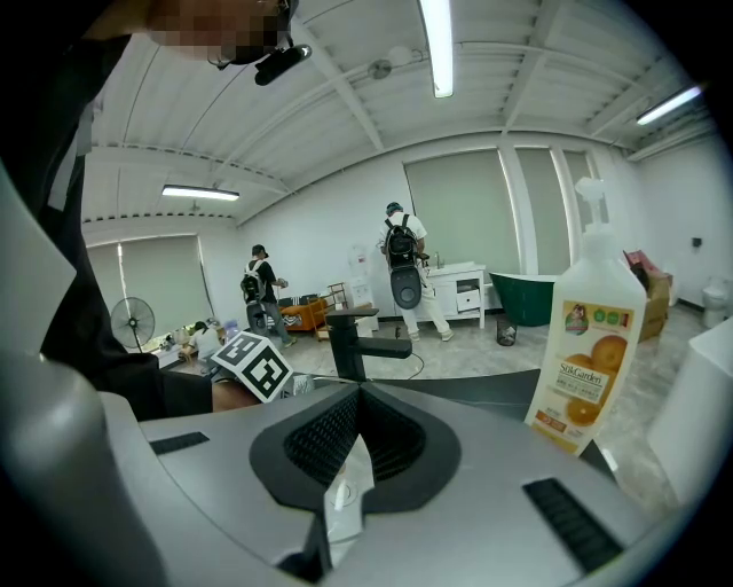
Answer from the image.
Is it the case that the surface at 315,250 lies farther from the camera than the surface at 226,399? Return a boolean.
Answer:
True
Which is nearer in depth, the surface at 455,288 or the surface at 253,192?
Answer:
It looks like the surface at 455,288 is nearer.
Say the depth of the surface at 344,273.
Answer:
I'd estimate 2.87 m.
